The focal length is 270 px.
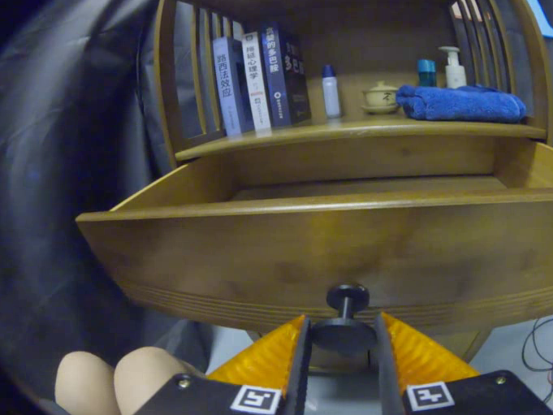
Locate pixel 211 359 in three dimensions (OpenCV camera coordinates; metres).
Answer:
(-0.252, 0.555, 0.727)

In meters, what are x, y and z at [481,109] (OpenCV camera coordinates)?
(0.256, -0.158, 0.251)

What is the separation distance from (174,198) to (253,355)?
280 mm

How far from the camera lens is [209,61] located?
0.450 metres

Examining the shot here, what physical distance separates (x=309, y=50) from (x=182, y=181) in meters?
0.487

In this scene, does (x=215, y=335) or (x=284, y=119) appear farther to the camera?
(x=215, y=335)

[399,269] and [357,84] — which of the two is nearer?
[399,269]

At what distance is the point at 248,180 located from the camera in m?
0.499

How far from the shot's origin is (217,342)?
787 mm

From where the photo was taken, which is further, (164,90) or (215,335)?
(215,335)

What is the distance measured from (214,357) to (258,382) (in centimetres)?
83.6

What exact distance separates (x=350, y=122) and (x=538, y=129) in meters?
0.279

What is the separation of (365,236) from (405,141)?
30.7 cm

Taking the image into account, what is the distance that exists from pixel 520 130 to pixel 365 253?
29.7 cm

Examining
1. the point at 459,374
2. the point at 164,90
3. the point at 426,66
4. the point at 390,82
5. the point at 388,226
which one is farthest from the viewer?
the point at 390,82

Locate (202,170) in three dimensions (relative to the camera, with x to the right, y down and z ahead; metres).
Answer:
(-0.120, -0.066, 0.410)

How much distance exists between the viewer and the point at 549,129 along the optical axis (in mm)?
187

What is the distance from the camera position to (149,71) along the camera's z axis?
62.7cm

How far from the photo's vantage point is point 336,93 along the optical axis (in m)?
0.503

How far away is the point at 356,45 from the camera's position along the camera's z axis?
51.1cm

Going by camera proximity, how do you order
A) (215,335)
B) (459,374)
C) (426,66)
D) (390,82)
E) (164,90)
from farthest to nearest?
(215,335), (390,82), (426,66), (164,90), (459,374)

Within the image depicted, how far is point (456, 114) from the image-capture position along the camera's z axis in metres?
0.269

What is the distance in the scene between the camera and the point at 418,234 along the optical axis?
0.127 metres
